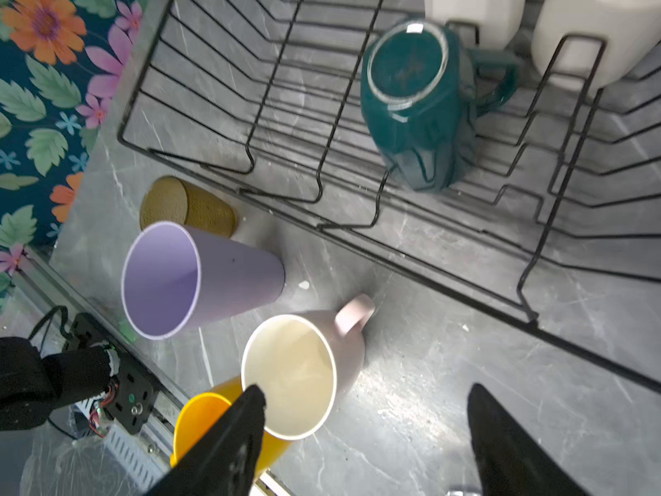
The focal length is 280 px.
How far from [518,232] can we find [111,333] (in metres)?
0.56

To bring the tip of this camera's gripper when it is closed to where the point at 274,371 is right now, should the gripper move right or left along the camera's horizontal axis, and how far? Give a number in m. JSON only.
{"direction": "left", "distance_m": 0.057}

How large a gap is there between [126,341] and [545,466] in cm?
51.9

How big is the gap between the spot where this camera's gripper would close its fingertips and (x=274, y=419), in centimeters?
15.6

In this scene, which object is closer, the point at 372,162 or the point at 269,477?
the point at 372,162

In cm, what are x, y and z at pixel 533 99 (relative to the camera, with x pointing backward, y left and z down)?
(-23.4, -18.6, -12.7)

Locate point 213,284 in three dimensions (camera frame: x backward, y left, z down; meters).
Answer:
(-0.232, 0.091, 0.026)

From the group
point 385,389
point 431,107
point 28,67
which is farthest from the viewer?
point 28,67

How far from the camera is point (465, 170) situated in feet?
0.76

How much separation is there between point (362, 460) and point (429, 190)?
0.26 metres

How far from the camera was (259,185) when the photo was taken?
0.36 metres

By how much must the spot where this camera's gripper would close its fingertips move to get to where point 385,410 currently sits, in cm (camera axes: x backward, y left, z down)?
(-18.2, -4.6, 10.3)

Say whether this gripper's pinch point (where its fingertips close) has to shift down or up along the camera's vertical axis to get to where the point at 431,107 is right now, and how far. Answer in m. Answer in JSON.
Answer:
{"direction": "up", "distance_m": 0.123}

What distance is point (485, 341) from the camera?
245 millimetres

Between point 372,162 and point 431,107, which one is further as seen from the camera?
point 372,162

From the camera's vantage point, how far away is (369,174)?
0.30 metres

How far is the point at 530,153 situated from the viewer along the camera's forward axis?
0.767 feet

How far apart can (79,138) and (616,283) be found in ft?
2.69

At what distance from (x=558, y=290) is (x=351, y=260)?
0.19m

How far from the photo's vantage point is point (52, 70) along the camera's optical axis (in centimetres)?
50.6

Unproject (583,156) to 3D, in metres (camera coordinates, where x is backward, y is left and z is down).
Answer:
(-0.218, -0.219, -0.074)

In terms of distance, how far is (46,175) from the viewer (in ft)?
1.82

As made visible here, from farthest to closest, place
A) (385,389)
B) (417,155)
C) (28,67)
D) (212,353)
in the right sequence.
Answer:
(28,67)
(212,353)
(385,389)
(417,155)

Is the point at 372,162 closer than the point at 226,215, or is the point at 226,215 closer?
the point at 372,162

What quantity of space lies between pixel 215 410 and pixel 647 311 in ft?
1.23

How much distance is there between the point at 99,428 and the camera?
421 millimetres

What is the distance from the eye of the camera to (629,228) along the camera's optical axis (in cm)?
20.4
